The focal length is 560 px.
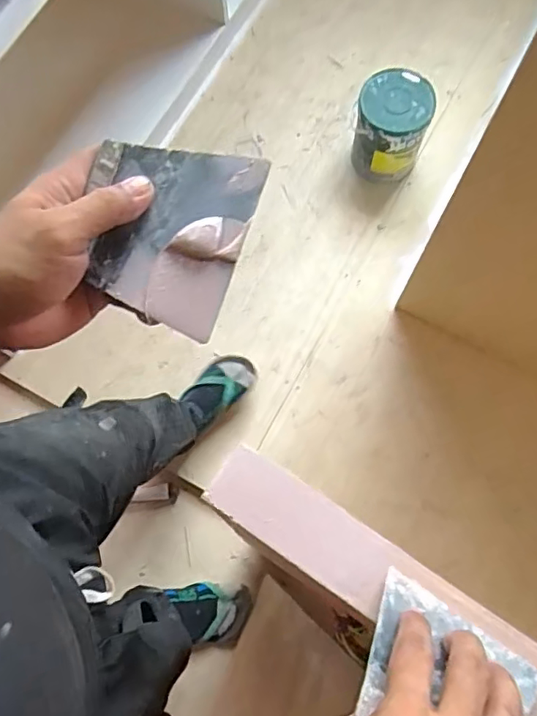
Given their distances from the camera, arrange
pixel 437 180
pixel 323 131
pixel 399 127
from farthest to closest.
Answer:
pixel 323 131
pixel 437 180
pixel 399 127

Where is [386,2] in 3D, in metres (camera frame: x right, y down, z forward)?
(0.304, -0.913, 1.451)

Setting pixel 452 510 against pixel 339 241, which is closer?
pixel 452 510

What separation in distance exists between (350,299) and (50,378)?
0.72 m

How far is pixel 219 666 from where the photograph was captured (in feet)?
3.80

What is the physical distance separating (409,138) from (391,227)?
0.686 ft

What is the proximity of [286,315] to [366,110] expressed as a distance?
497mm

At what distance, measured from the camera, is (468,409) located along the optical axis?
1.20 meters

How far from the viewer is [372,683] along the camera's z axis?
0.33 m

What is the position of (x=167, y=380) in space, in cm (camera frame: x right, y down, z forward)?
(-23.1, 5.1, 128.6)

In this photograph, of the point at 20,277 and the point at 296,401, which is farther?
the point at 296,401

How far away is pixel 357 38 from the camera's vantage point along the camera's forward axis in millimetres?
1422

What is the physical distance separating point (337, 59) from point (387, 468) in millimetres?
1006

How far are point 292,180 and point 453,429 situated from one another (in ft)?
2.39

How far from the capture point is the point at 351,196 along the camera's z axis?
4.553ft

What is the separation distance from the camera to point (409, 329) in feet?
4.19

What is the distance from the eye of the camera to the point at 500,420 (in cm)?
117.8

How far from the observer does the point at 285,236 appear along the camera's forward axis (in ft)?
4.76

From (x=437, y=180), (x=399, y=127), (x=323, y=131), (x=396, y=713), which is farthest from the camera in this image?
(x=323, y=131)

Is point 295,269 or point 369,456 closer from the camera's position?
point 369,456

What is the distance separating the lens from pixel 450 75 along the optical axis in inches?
55.18

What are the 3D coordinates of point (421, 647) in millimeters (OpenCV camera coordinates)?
(86, 163, 318)

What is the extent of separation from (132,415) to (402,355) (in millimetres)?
698
